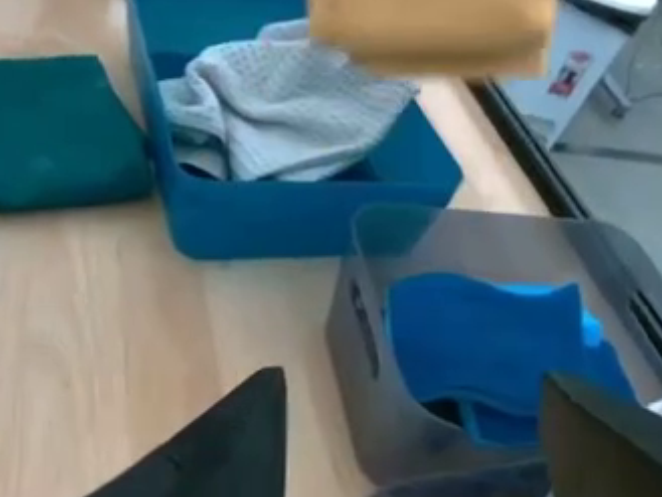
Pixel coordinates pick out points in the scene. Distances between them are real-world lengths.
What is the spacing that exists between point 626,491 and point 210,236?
33.3 cm

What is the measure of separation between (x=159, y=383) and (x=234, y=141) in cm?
16.9

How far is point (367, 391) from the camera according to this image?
0.314m

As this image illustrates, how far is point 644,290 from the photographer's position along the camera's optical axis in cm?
39.2

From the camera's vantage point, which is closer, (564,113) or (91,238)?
(91,238)

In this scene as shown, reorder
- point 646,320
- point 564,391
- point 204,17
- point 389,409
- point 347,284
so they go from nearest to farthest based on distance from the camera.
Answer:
point 564,391 → point 389,409 → point 347,284 → point 646,320 → point 204,17

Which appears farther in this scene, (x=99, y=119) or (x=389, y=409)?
(x=99, y=119)

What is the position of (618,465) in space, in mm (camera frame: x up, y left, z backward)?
(-27, -36, -78)

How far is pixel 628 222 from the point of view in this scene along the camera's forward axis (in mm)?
2239

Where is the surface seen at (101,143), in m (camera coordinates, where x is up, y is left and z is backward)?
(0.064, 0.141, -0.411)

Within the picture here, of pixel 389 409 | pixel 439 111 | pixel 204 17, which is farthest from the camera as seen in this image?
pixel 439 111

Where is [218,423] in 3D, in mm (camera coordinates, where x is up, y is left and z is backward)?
(-22, 14, -82)

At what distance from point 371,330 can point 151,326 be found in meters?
0.125

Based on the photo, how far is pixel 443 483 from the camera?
24.5 cm

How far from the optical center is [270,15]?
538mm

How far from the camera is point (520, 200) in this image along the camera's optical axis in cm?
55.1

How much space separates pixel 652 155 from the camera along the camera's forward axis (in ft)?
8.763

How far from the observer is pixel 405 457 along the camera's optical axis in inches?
11.39

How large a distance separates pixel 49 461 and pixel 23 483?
0.045ft

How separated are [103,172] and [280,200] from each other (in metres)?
0.110

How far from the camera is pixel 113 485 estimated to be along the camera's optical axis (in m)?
0.066

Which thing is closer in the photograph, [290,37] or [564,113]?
[290,37]

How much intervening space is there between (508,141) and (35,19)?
415mm
